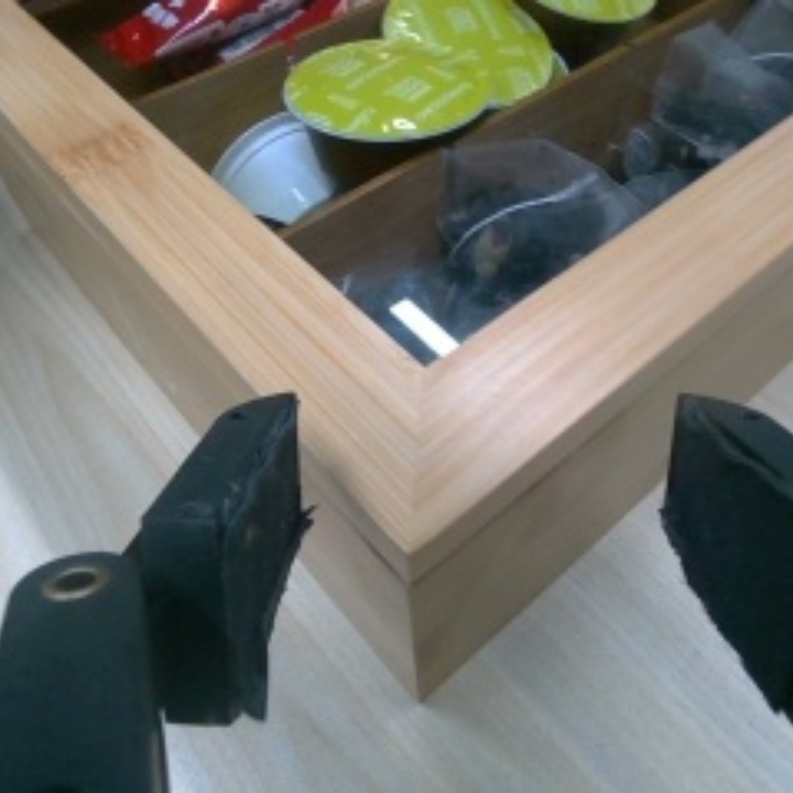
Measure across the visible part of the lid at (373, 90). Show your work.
True size ≈ 5.1 cm
Edge pixels: (285, 90), (487, 90)
Size in the image = 487 − 285 = 202 px
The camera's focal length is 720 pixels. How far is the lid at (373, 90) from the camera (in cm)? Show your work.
Distance = focal length × true size ÷ size in the image = 720 × 5.1 ÷ 202 = 18.2 cm
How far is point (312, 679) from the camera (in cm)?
17.4
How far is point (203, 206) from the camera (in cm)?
14.4
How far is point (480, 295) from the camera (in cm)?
18.3
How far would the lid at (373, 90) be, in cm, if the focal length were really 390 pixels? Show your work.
Distance = focal length × true size ÷ size in the image = 390 × 5.1 ÷ 202 = 9.8 cm
